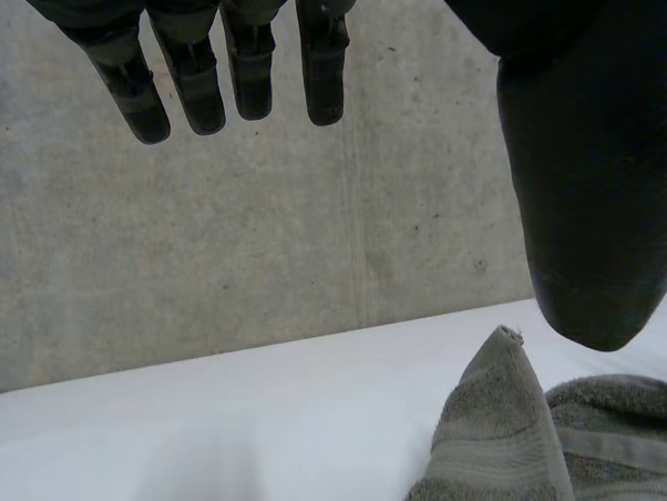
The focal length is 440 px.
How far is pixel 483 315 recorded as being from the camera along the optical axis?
0.71 meters

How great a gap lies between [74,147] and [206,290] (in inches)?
10.16

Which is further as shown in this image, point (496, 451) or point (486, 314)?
point (486, 314)

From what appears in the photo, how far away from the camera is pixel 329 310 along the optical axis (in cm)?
69.1

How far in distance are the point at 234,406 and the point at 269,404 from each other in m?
0.04

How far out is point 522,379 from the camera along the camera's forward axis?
0.881ft

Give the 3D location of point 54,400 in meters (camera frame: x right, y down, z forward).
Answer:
(-0.363, 0.196, 0.562)

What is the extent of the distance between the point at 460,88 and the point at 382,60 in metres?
0.13

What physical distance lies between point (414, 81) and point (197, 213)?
1.248ft

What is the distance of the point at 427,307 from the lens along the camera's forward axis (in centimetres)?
72.9

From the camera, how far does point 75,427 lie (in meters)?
0.50

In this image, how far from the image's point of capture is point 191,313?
0.64 metres

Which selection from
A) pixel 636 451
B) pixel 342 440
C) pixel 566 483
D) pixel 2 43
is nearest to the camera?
pixel 566 483

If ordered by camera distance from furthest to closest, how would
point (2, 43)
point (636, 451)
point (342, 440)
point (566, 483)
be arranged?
point (2, 43) > point (342, 440) > point (636, 451) > point (566, 483)

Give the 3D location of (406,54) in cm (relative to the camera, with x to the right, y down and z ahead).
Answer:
(10.9, -29.4, 65.3)

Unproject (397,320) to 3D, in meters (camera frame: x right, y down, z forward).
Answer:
(0.105, 0.117, 0.719)

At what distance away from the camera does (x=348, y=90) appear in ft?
2.11

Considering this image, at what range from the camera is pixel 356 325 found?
0.70 meters

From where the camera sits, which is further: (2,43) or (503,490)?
(2,43)

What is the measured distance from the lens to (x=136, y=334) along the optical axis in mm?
627

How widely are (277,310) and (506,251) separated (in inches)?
15.90

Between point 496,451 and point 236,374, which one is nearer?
point 496,451

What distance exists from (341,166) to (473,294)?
31.7cm
